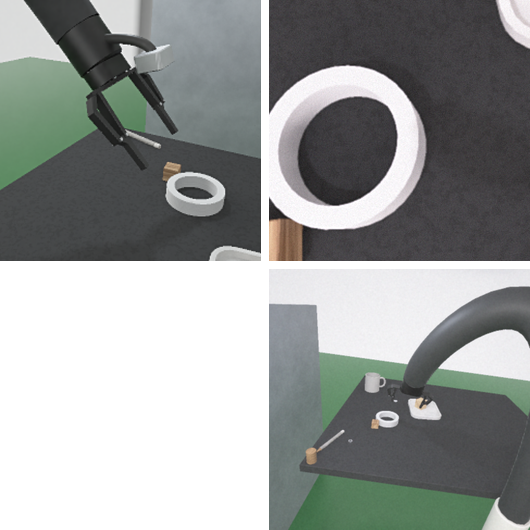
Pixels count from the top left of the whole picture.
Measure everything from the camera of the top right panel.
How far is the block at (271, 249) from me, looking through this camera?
around 23.1 cm

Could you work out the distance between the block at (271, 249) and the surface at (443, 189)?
around 10.3 cm

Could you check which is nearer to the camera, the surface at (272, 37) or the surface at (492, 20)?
the surface at (492, 20)

